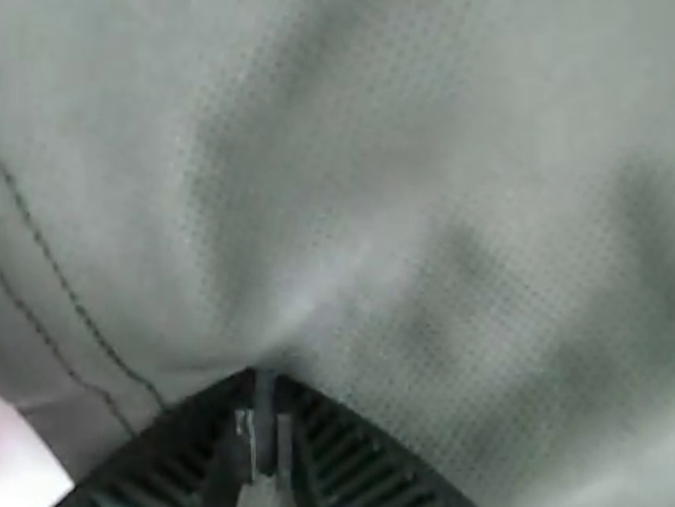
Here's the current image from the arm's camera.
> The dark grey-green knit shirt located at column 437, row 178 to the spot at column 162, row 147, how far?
51 millimeters
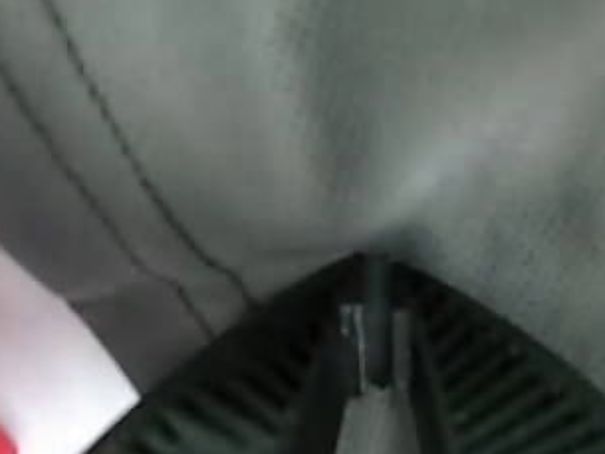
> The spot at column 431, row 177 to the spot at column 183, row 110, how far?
32 millimeters
